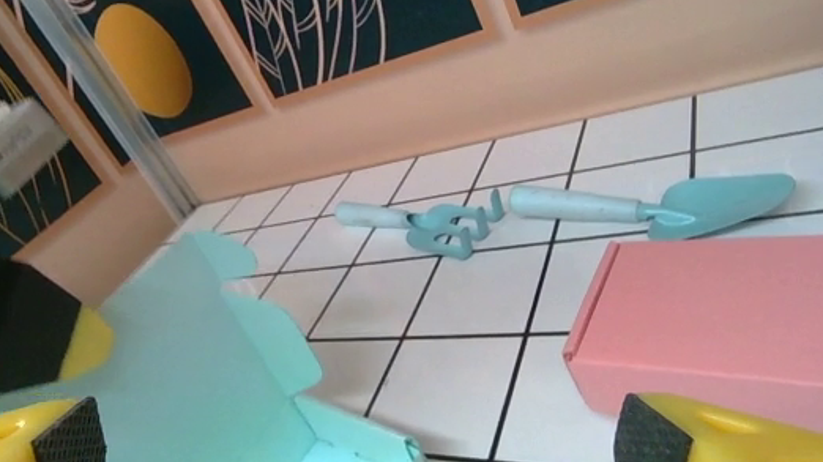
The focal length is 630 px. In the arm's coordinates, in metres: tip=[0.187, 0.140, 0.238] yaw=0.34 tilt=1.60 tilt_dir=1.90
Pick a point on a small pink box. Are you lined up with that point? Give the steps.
Small pink box: pixel (733, 324)
Spot straight below the gripper: below the image
Gap right in the image ≈ 0.115 m
Gap up in the image ≈ 0.180 m
Image right, in the arm's axes = (cos(yaw), sin(yaw)) = (cos(0.34), sin(0.34)) = (0.943, 0.333)
Image up, in the arm's axes = (-sin(yaw), cos(yaw)) = (-0.333, 0.943)
Move = gap right × image right + gap up × image up = 0.115 × (0.943, 0.333) + 0.180 × (-0.333, 0.943) = (0.049, 0.208) m
Target = tip + move = (0.187, 0.140) + (0.049, 0.208) = (0.236, 0.348) m
Length of the move = √(0.049² + 0.208²) = 0.214 m
Lined up (within 0.02 m)? 0.214 ≥ 0.02, so no
